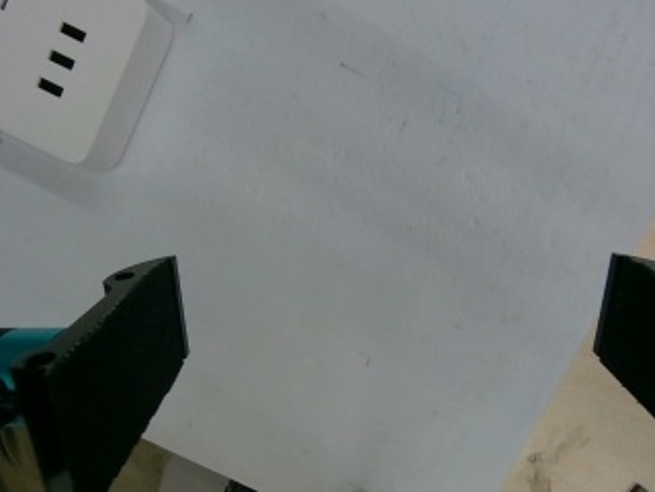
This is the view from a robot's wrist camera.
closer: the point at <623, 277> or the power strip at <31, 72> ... The point at <623, 277>
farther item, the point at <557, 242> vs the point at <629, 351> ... The point at <557, 242>
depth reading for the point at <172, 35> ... 23.6 cm
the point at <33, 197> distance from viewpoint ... 24.9 cm
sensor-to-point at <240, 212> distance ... 24.5 cm
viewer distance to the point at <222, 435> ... 25.8 cm
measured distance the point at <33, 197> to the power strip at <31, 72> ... 7.0 cm
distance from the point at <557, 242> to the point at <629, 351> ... 16.6 cm
